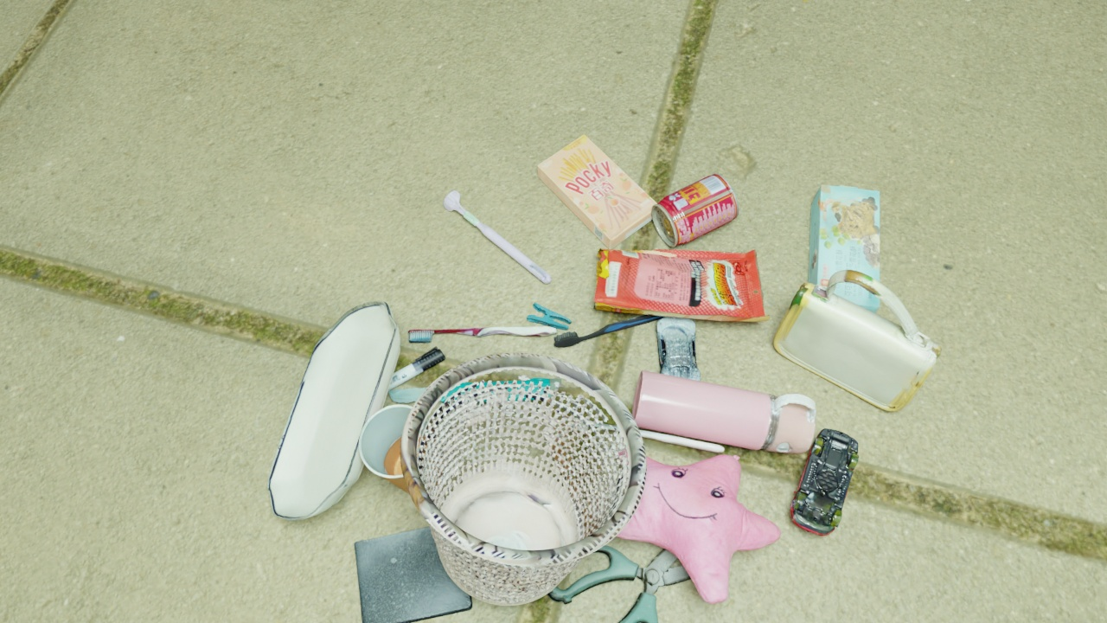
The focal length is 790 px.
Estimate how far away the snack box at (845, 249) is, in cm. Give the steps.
Opposite edges: (850, 186), (845, 299)
Actual size across the line of sight ≈ 14.1 cm
Size in pixels = sqrt((850 - 845)^2 + (299 - 186)^2) = 113 px
Depth = focal length * actual size / size in pixels = 790 * 14.1 / 113 = 98.6 cm
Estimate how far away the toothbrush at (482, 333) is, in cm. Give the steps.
Opposite edges: (408, 336), (556, 332)
Actual size across the line of sight ≈ 18.5 cm
Size in pixels = sqrt((556 - 408)^2 + (336 - 332)^2) = 148 px
Depth = focal length * actual size / size in pixels = 790 * 18.5 / 148 = 98.8 cm
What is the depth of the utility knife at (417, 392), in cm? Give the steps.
Opposite edges: (389, 397), (559, 380)
Actual size across the line of sight ≈ 20.7 cm
Size in pixels = sqrt((559 - 389)^2 + (397 - 380)^2) = 171 px
Depth = focal length * actual size / size in pixels = 790 * 20.7 / 171 = 95.6 cm
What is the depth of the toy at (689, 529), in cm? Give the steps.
Opposite edges: (646, 458), (764, 547)
Actual size across the line of sight ≈ 16.0 cm
Size in pixels = sqrt((764 - 646)^2 + (547 - 458)^2) = 148 px
Depth = focal length * actual size / size in pixels = 790 * 16.0 / 148 = 85.4 cm
